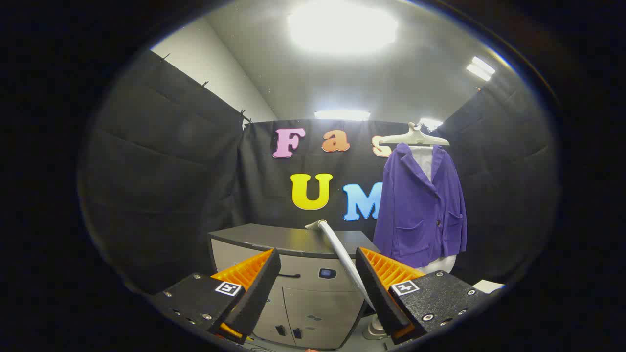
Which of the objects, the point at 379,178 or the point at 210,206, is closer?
the point at 210,206

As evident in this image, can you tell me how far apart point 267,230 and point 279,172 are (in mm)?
667

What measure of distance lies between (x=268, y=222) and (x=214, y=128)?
34.36 inches

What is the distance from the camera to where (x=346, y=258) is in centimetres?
33.6

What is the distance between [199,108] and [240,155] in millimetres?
562

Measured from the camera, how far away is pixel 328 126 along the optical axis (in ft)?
4.395

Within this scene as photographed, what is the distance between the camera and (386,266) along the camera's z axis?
0.329ft

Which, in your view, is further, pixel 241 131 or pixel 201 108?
pixel 241 131

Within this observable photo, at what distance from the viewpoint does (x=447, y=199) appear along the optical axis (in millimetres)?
491

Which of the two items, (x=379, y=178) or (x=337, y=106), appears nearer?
(x=379, y=178)

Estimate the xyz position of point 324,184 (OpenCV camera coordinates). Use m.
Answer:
(0.048, 0.019, 1.179)

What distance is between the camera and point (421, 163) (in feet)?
1.911

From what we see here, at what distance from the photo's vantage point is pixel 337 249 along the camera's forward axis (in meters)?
0.357

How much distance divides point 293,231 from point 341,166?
30.27 inches

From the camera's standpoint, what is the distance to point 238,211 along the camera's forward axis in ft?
3.434

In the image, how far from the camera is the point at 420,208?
20.58 inches

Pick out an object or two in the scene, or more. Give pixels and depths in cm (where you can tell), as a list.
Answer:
- pale hanger (413, 138)
- steamer hose (342, 258): 34.0 cm
- grey cabinet (293, 274): 36.4 cm
- purple jacket (420, 210): 52.0 cm

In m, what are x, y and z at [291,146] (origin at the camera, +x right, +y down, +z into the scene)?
(-0.208, -0.327, 1.250)
